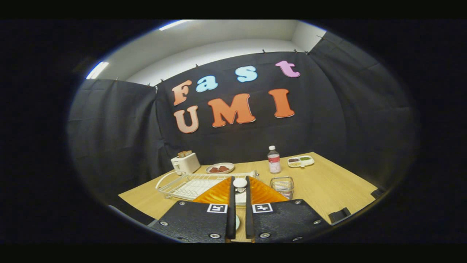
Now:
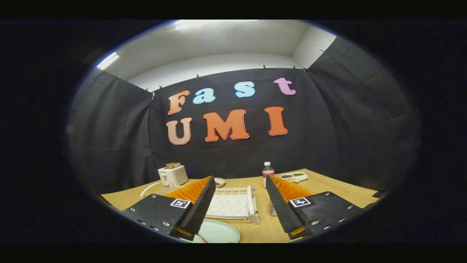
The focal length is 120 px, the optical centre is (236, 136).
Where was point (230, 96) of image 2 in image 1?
[232, 82]
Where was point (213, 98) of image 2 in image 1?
[215, 84]
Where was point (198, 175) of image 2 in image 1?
[209, 160]
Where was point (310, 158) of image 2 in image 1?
[318, 140]
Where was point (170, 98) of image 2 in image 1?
[173, 89]
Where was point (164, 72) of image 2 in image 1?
[164, 64]
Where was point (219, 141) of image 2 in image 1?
[226, 126]
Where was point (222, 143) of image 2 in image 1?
[229, 127]
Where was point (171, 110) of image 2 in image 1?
[176, 100]
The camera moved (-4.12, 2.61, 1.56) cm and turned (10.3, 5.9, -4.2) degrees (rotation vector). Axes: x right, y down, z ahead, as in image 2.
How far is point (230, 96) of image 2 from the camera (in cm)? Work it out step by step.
Match in image 1: (232, 82)
Lens distortion: too large to triangulate
Depth by eye ≈ 91.4 cm
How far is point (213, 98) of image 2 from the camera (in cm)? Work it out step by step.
Match in image 1: (215, 84)
Lens distortion: too large to triangulate
Depth by eye ≈ 93.3 cm
